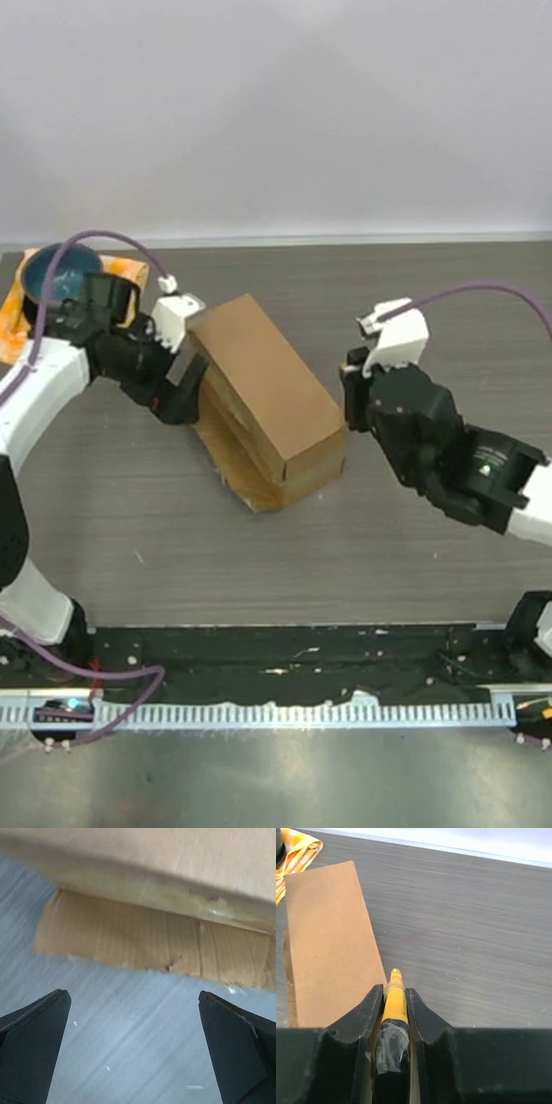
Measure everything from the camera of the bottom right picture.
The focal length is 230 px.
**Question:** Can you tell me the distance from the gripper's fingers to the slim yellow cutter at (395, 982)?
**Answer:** 0.4in, roughly.

